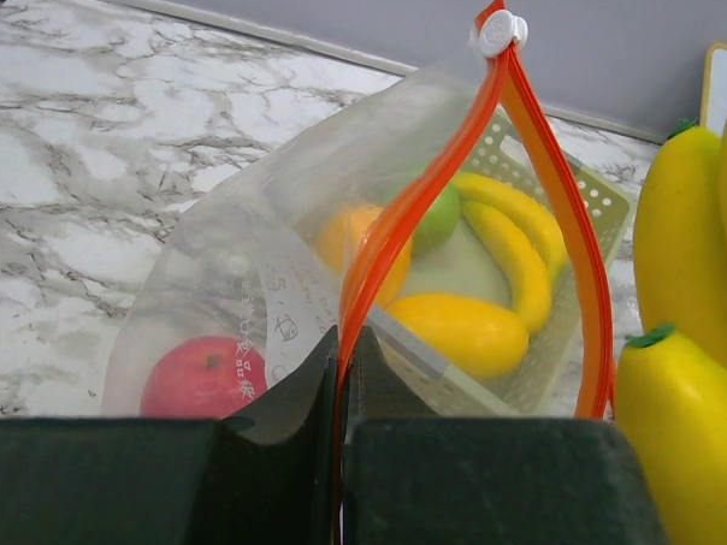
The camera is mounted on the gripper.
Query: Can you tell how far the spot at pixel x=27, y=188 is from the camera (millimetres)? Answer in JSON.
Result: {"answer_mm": 381}
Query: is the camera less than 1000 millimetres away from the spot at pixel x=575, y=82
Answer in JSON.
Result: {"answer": true}
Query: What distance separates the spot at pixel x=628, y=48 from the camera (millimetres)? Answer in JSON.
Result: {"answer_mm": 627}
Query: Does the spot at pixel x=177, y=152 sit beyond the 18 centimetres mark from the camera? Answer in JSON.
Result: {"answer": true}
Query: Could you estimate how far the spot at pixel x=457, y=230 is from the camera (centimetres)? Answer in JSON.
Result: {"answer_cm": 47.6}
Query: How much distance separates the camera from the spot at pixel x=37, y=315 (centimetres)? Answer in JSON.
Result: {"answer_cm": 32.6}
